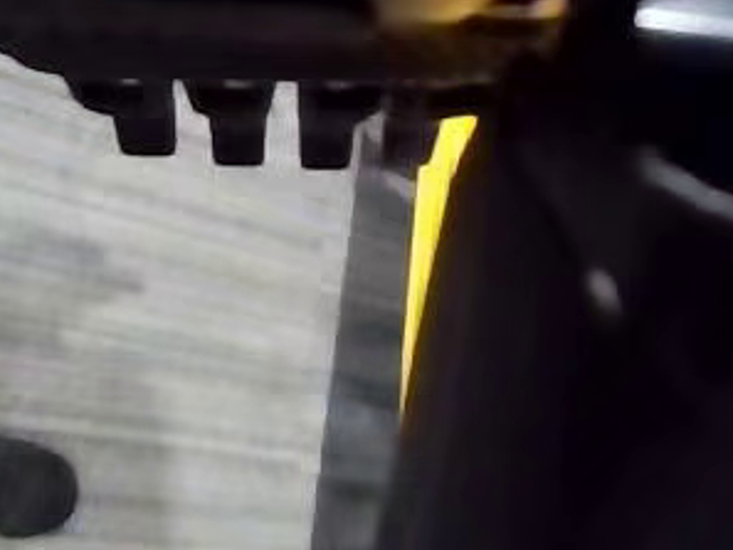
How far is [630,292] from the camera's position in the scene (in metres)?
0.053

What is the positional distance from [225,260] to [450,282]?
2.186ft

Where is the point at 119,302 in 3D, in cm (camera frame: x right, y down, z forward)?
(-22.1, 2.6, 64.6)

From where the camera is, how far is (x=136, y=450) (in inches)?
25.32

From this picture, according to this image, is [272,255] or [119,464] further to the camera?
[272,255]

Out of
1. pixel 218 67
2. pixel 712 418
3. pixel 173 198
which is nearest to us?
pixel 712 418

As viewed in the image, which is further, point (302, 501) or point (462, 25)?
point (302, 501)

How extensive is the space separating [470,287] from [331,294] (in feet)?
2.385

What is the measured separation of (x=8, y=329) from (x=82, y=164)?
158mm

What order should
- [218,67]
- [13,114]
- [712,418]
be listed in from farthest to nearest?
1. [13,114]
2. [218,67]
3. [712,418]

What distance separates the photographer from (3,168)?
596 mm

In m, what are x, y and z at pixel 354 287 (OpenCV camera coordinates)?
(-0.014, 0.014, 0.781)

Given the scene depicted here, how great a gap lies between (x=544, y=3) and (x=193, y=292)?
0.662 m

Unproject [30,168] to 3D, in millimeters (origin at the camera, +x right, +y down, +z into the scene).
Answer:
(-291, -90, 610)

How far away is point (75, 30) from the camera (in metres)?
0.059

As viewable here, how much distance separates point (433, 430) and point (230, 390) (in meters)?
0.658

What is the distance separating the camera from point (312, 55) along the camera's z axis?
7.0 cm

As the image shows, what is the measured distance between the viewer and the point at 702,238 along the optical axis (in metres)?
0.051

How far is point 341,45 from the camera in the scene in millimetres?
65

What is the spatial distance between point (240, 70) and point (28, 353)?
59.0 cm

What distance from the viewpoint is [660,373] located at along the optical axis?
0.053 m

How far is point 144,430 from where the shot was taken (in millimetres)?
648

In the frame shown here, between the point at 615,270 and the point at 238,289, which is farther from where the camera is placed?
the point at 238,289
